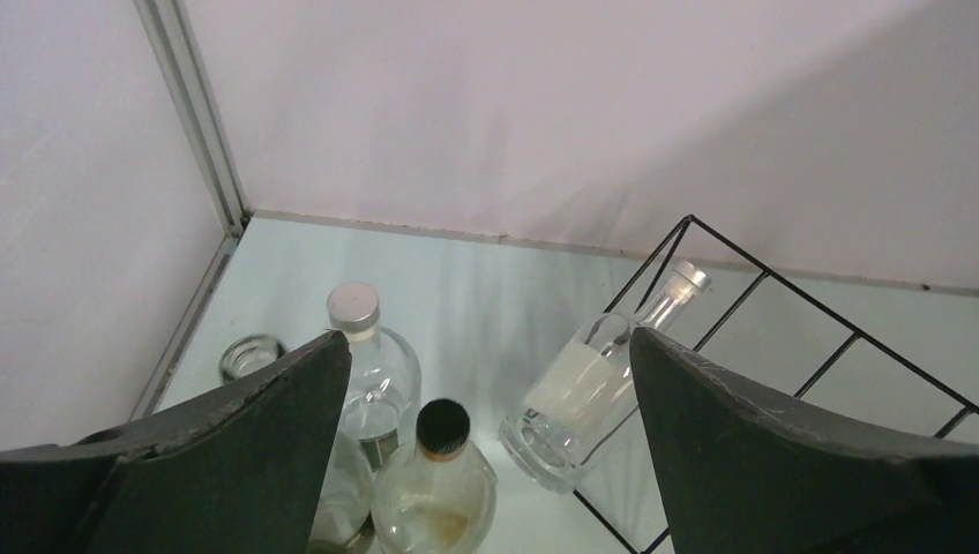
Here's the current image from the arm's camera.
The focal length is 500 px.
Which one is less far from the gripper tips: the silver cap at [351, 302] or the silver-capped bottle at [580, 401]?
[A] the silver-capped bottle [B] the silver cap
B
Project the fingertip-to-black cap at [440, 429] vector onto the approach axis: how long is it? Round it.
0.02 m.
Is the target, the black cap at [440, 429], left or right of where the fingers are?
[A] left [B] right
A
